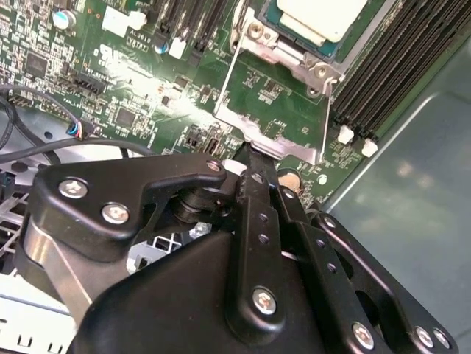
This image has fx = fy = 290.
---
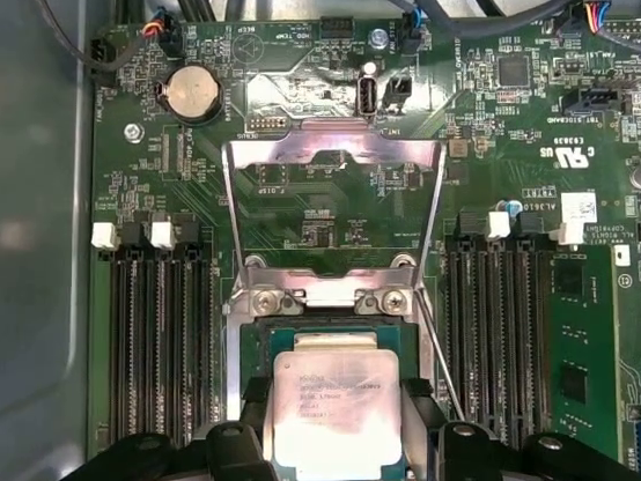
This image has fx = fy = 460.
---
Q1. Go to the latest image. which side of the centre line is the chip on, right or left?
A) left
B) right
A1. B

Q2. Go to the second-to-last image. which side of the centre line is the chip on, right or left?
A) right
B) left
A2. B

